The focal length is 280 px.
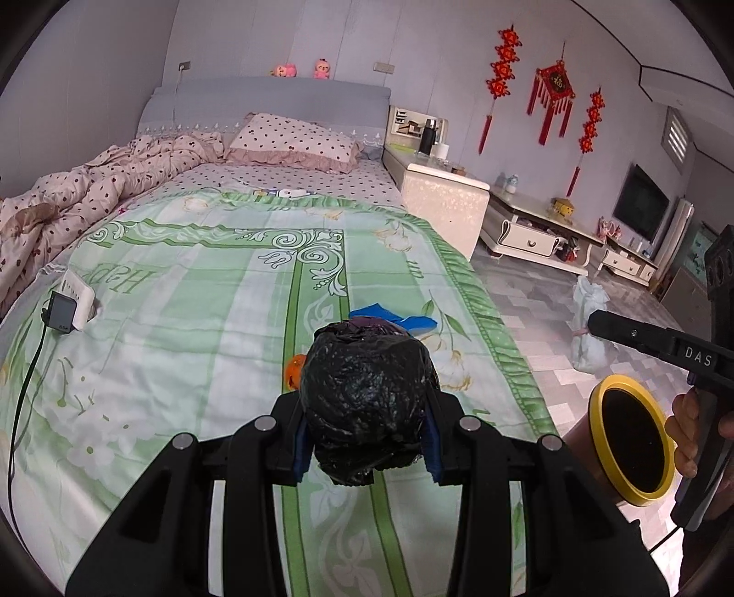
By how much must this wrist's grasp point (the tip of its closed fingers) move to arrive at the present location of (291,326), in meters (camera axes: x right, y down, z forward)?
(-0.113, 0.007, 0.277)

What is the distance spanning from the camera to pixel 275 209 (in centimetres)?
74.1

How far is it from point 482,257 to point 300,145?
58.86 inches

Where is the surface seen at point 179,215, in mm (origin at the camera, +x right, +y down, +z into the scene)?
(-505, -220, 605)

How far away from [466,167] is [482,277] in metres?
1.17

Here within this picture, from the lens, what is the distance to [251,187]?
3.304ft

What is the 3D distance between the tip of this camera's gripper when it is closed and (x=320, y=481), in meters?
0.18

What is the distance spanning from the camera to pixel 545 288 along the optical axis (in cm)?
185.4

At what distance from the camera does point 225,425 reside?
0.26 metres

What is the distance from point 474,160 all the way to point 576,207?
1512mm

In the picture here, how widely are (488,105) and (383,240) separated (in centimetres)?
222.6

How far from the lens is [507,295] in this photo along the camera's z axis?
5.341 ft

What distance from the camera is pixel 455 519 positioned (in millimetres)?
203

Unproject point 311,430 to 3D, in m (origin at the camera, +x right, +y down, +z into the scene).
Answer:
(-0.017, 0.040, 0.077)

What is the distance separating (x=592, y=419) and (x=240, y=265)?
0.67 m

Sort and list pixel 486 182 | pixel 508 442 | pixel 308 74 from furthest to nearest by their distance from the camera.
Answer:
pixel 486 182 > pixel 308 74 > pixel 508 442

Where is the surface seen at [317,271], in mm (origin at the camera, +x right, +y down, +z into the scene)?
(-97, -51, 528)

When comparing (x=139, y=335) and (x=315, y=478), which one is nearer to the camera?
(x=315, y=478)

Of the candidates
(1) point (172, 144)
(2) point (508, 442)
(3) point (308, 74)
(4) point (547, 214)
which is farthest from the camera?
(4) point (547, 214)

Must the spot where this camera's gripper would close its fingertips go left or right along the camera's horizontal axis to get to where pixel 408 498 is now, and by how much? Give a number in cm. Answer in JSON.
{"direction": "right", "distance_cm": 3.9}

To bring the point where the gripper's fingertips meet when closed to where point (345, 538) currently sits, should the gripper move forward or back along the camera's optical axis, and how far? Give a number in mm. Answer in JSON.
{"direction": "forward", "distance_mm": 51}

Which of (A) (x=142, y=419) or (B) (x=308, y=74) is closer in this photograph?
(A) (x=142, y=419)

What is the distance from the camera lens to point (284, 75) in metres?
1.60

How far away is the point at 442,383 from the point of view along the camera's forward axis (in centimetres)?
35.3

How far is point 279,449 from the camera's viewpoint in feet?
0.22

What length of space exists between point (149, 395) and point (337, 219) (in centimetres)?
59.6

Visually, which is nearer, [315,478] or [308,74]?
[315,478]
